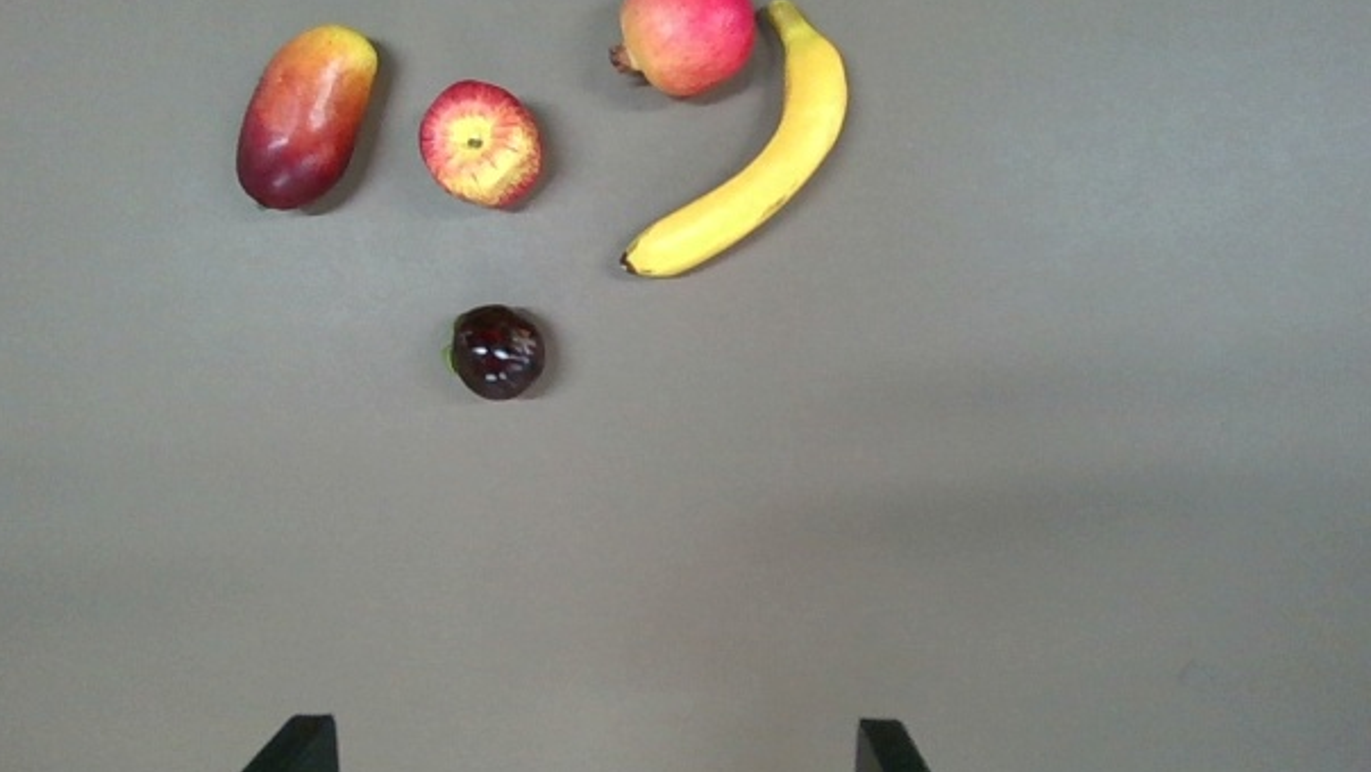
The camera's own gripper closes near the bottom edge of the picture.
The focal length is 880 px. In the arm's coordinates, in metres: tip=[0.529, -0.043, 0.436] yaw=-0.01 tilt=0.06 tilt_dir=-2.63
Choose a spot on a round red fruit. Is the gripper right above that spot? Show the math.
Round red fruit: at (688, 26)
Where the gripper would land: (671, 446)
Offset right in the image: about 0.016 m
Offset up in the image: about 0.250 m
Image right, in the arm's axes = (cos(yaw), sin(yaw)) = (cos(-0.01), sin(-0.01)) = (1.000, -0.010)
Image up, in the arm's axes = (-sin(yaw), cos(yaw)) = (0.010, 1.000)
Move = offset right * image right + offset up * image up = 0.016 * (1.000, -0.010) + 0.250 * (0.010, 1.000) = (0.018, 0.250) m
New position = tip + move = (0.529, -0.043) + (0.018, 0.250) = (0.547, 0.207) m
Length of the move = sqrt(0.018^2 + 0.250^2) = 0.251 m
Lined up (within 0.02 m)? 0.251 >= 0.02, so no
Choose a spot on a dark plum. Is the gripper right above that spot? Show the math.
Dark plum: at (498, 353)
Where the gripper would land: (671, 446)
Offset right in the image: about -0.105 m
Offset up in the image: about 0.067 m
Image right, in the arm's axes = (cos(yaw), sin(yaw)) = (cos(-0.01), sin(-0.01)) = (1.000, -0.010)
Image up, in the arm's axes = (-sin(yaw), cos(yaw)) = (0.010, 1.000)
Move = offset right * image right + offset up * image up = -0.105 * (1.000, -0.010) + 0.067 * (0.010, 1.000) = (-0.104, 0.068) m
New position = tip + move = (0.529, -0.043) + (-0.104, 0.068) = (0.425, 0.025) m
Length of the move = sqrt((-0.104)^2 + 0.068^2) = 0.124 m
Lined up (within 0.02 m)? 0.124 >= 0.02, so no
